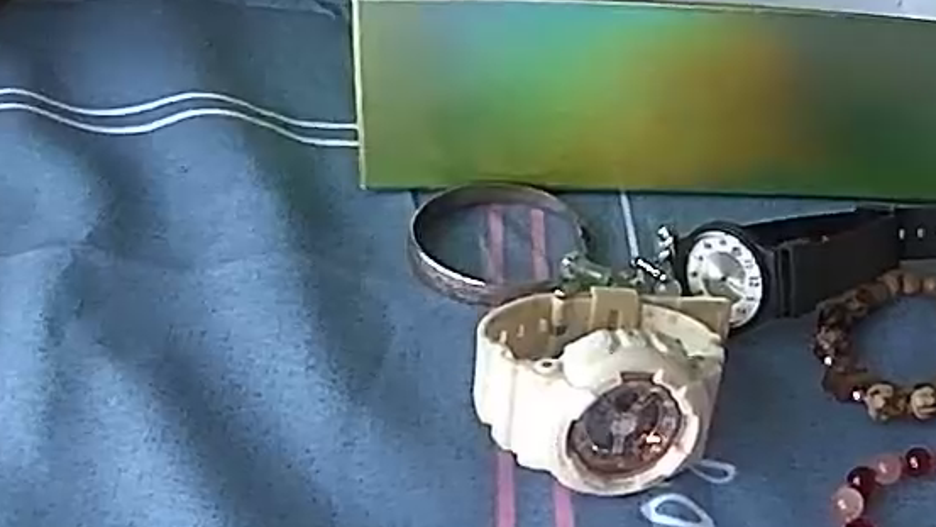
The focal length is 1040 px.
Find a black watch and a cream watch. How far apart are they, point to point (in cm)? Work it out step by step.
Black watch: pixel (804, 258), depth ≈ 29.4 cm
Cream watch: pixel (596, 390), depth ≈ 23.7 cm
Difference across the image ≈ 7.2 cm
Depth difference = 29.4 - 23.7 = 5.7 cm
Distance = √(difference across the image² + depth difference²) = √(7.2² + 5.7²) = 9.2 cm
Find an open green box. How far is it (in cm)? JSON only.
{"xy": [728, 85], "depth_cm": 33.8}
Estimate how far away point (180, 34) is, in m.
0.449
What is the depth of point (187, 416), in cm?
26.8
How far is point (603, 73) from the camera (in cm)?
33.4
